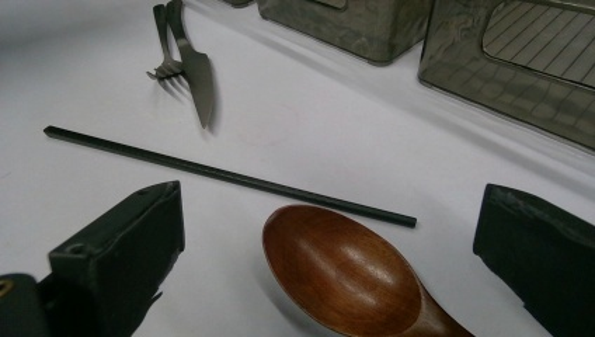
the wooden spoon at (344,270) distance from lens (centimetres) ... 11.2
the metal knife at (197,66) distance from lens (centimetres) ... 23.6
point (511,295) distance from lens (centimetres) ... 11.2
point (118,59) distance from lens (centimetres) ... 27.0
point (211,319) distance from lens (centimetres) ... 11.9
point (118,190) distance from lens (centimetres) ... 16.9
